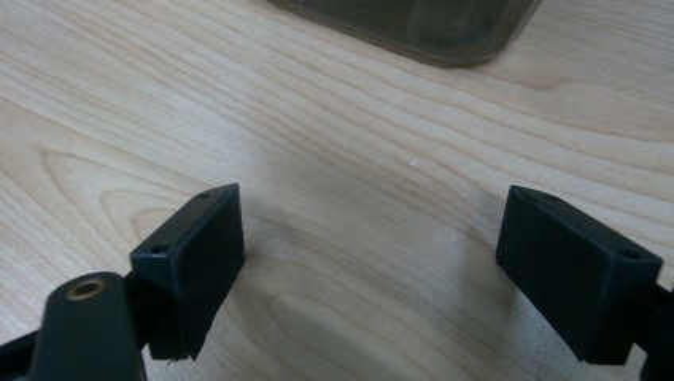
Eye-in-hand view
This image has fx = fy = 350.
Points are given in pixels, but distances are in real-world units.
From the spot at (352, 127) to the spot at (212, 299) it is 76 mm.
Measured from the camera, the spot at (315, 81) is 136 mm away.
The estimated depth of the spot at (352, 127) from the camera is 125 mm.
